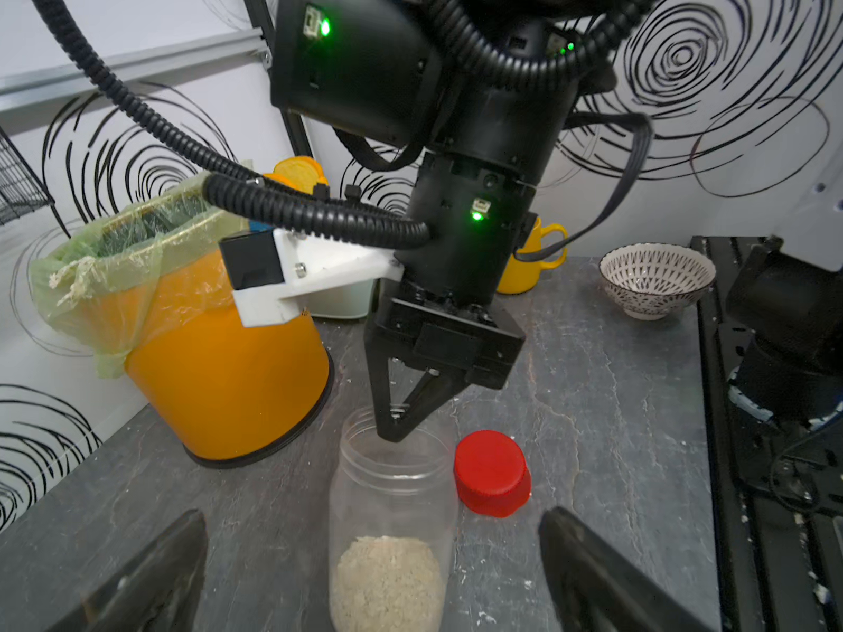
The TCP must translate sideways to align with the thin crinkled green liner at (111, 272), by 0.22m left.
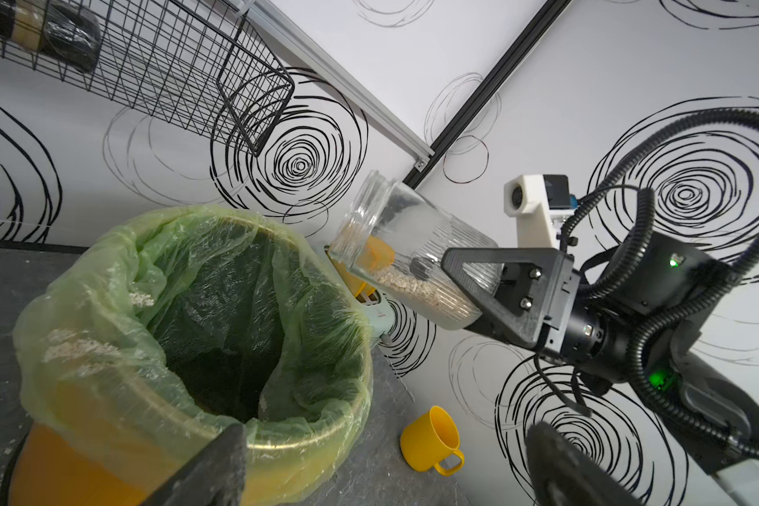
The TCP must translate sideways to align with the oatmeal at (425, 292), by 0.03m right.
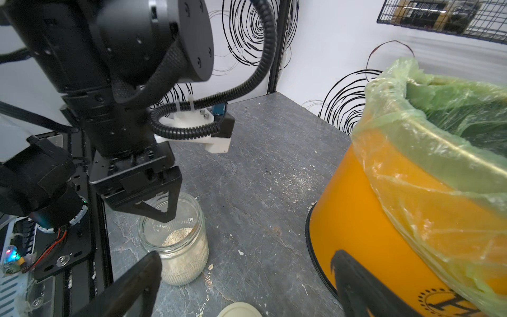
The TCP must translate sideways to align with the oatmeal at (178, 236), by 0.09m left.
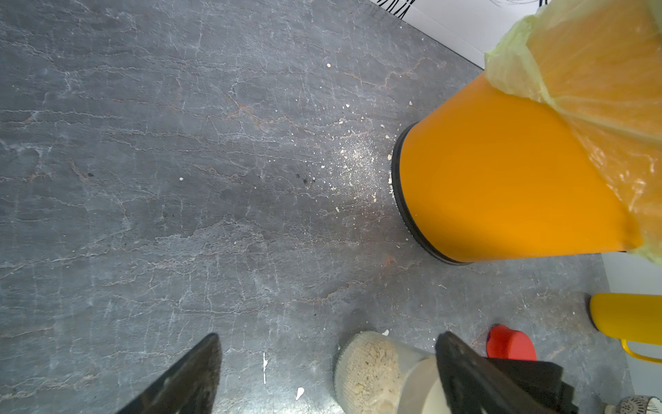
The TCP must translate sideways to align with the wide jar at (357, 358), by 0.03m right.
